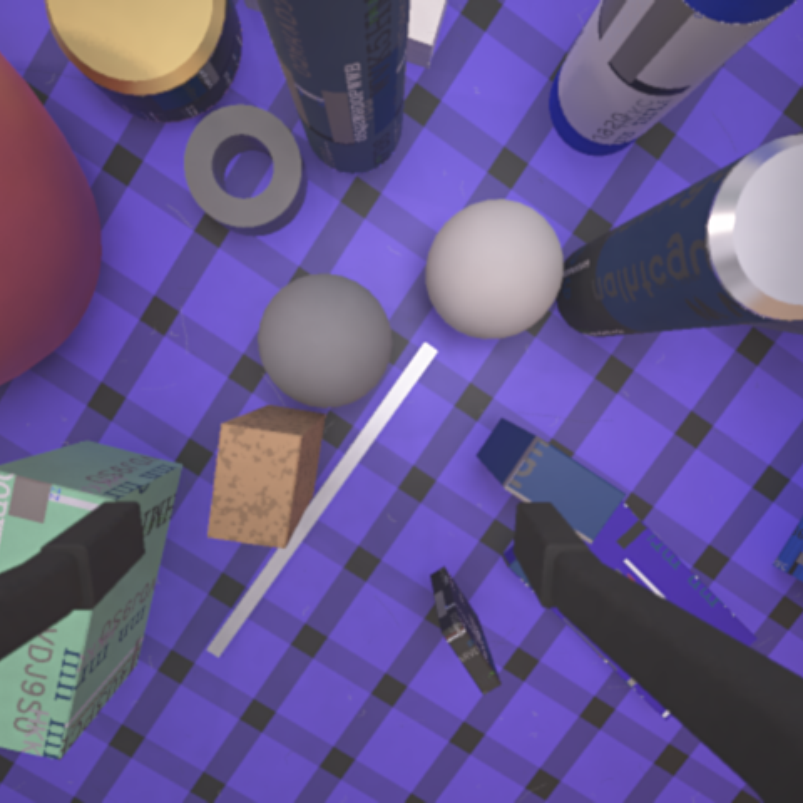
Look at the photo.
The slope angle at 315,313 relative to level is 21°.
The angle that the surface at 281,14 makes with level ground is 89°.
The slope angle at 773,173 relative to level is 0°.
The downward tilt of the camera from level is 84°.
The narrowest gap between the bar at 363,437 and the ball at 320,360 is 2 cm.
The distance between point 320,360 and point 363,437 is 8 cm.
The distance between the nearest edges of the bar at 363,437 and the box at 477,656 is 8 cm.
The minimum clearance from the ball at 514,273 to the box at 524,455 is 5 cm.
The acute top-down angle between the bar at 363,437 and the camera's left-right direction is 54°.
